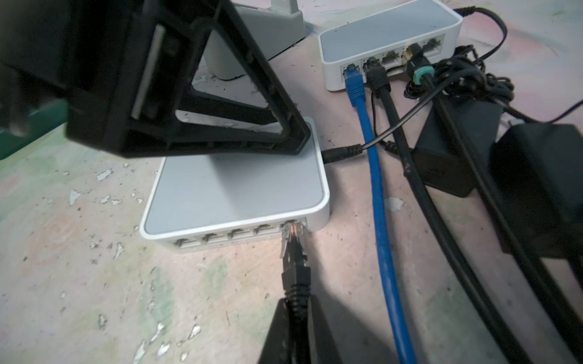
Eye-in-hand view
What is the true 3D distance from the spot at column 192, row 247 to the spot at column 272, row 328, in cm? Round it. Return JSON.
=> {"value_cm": 7}
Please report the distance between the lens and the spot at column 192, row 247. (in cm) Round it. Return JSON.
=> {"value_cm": 12}
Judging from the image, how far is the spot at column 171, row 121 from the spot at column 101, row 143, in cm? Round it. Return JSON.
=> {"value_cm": 2}
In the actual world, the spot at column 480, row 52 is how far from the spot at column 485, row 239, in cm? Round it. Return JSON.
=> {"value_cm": 18}
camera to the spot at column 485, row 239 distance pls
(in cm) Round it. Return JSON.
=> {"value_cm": 11}
